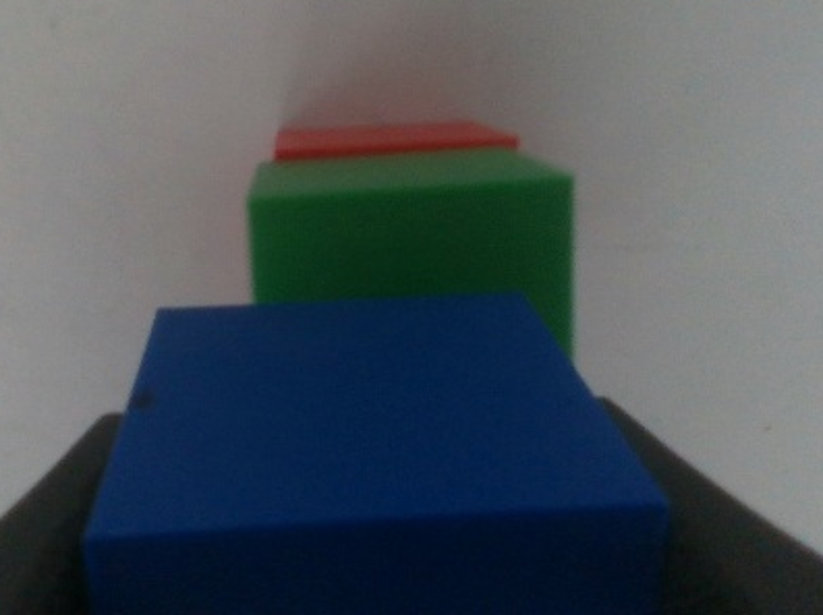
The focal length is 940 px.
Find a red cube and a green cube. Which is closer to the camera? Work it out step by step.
Red cube: pixel (394, 139), depth ~ 22.1 cm
Green cube: pixel (409, 255), depth ~ 17.5 cm
Compare the depths: 17.5 < 22.1
Answer: green cube
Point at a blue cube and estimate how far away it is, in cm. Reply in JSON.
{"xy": [372, 460], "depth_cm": 10.6}
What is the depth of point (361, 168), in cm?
20.0
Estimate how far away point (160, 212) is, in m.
0.230
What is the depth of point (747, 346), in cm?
25.5
